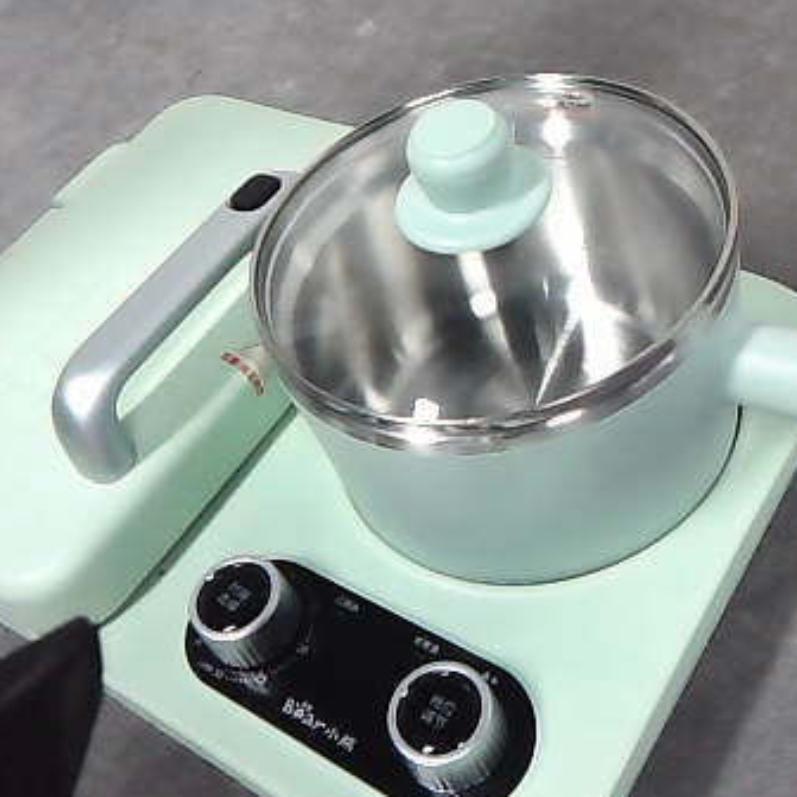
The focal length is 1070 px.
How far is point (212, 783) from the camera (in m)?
0.40
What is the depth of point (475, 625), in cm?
35.5
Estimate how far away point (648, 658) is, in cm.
33.5
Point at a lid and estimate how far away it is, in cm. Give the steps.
Pixel: (487, 271)
Opposite edges: (263, 335), (729, 188)
Span in pixels = √((729 − 263)² + (335 − 188)²) = 489 px
True span ≈ 15.1 cm
Distance = focal length × true span ÷ span in pixels = 1070 × 15.1 ÷ 489 = 33.0 cm
